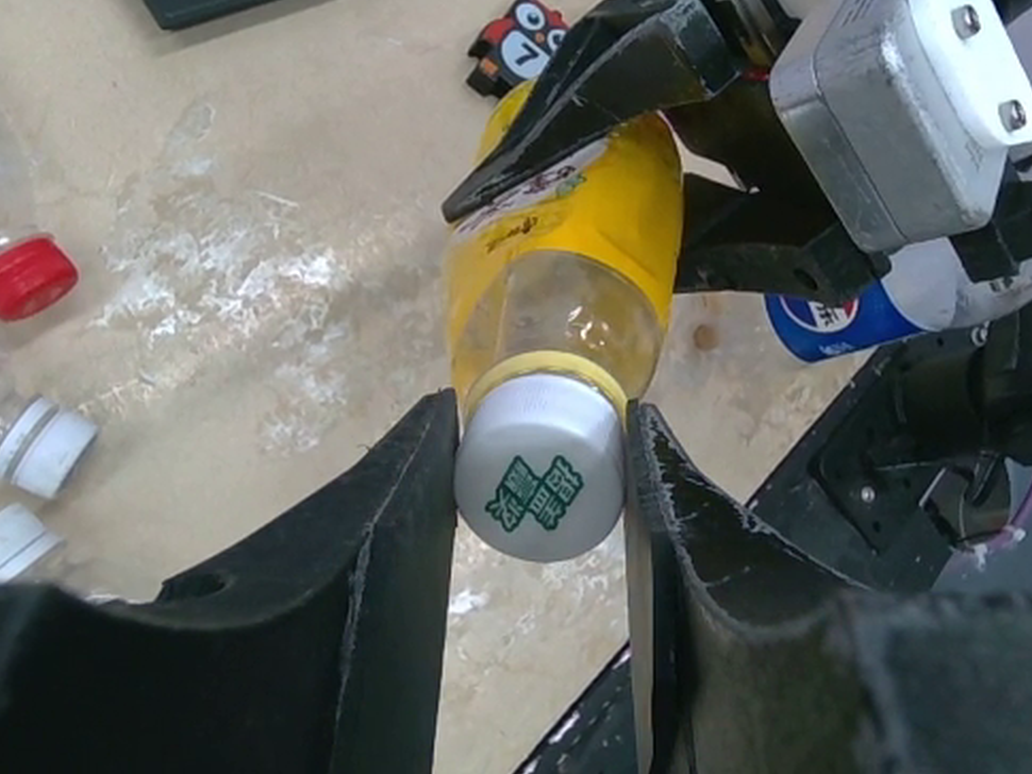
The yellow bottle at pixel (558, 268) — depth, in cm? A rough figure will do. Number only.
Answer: 17
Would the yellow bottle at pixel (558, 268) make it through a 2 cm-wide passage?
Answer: nope
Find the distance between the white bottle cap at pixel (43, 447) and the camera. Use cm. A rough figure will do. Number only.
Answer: 29
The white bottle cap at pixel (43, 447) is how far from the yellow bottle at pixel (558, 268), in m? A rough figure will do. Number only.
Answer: 0.23
